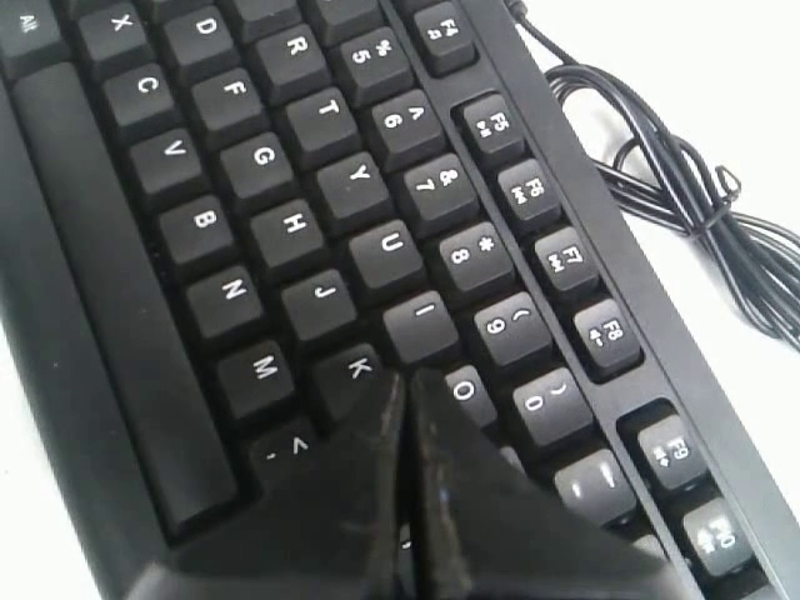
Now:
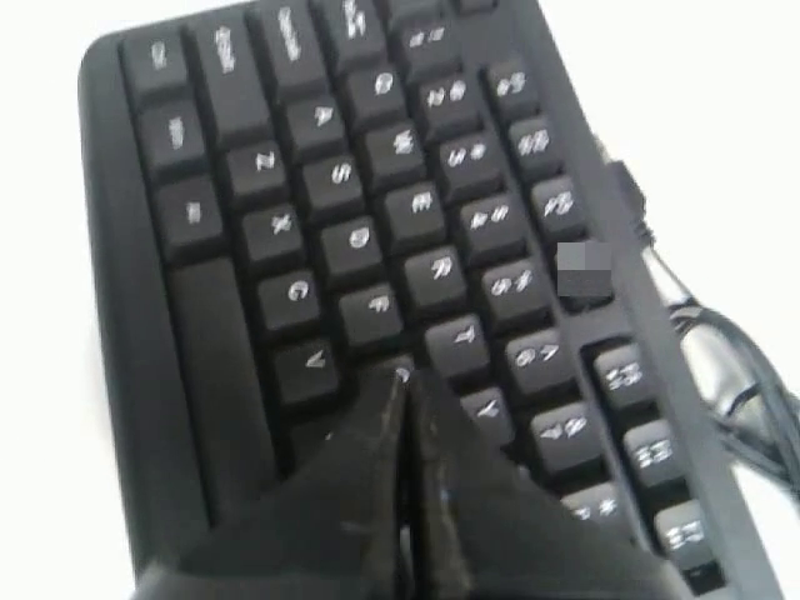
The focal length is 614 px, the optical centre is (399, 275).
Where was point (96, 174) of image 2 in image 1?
out of view
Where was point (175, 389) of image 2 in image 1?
[33, 199]
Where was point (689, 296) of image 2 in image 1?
[563, 58]
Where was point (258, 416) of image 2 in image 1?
[121, 212]
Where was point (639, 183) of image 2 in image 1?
out of view
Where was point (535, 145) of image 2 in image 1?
out of view
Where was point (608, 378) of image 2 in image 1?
[476, 129]
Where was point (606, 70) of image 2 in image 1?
out of view
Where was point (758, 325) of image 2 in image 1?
[639, 87]
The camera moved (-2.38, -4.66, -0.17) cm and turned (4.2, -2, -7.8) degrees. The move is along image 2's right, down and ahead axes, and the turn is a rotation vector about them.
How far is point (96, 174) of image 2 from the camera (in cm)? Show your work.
Match in image 1: out of view, so can't triangulate
Depth ≈ 17.2 cm
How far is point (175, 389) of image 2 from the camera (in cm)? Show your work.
Match in image 1: (33, 199)
Lens distortion: small
With the camera's turn undone = (33, 199) rotated by (-4.2, 2, 7.8) degrees = (75, 199)
Shift in y = 199 − 389 = -190 px
Pixels from centre = 199 − 275 = -76 px
Depth = (focal length × move down − pixels from centre × move ahead) / shift = (614 × (-4.66) − (-76) × (-0.17)) / (-190) = (-2861.24 − 12.92) / (-190) = -2874.16 / (-190) = 15.1 cm
